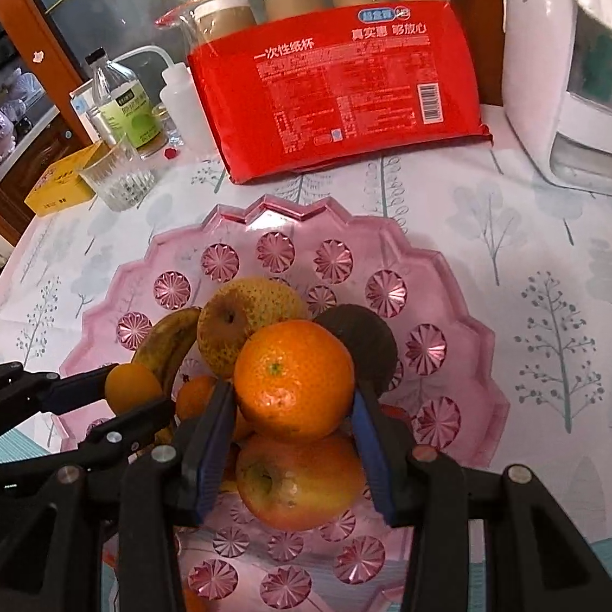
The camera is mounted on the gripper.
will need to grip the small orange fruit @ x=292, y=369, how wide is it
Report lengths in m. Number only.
0.043
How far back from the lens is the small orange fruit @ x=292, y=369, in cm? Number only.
10.6
